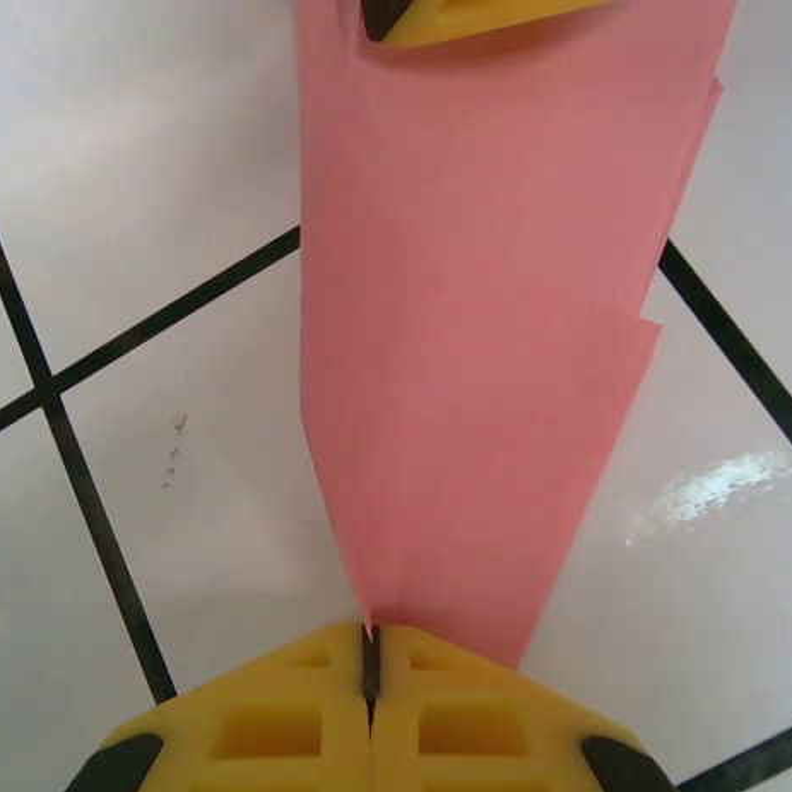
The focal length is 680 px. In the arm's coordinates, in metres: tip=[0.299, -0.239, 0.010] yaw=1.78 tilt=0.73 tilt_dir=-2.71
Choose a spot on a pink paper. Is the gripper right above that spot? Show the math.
Pink paper: at (486, 342)
Spot straight below the gripper: (379, 657)
Gap right in the picture ≈ 0.017 m
Gap up in the picture ≈ 0.045 m
Picture right, in the arm's axes = (cos(yaw), sin(yaw)) = (cos(1.78), sin(1.78)) = (-0.208, 0.978)
Picture up, in the arm's axes = (-sin(yaw), cos(yaw)) = (-0.978, -0.208)
Move = gap right * picture right + gap up * picture up = 0.017 * (-0.208, 0.978) + 0.045 * (-0.978, -0.208) = (-0.048, 0.007) m
New position = tip + move = (0.299, -0.239) + (-0.048, 0.007) = (0.251, -0.232) m
Length of the move = sqrt((-0.048)^2 + 0.007^2) = 0.049 m
Lined up (within 0.02 m)? 0.049 >= 0.02, so no
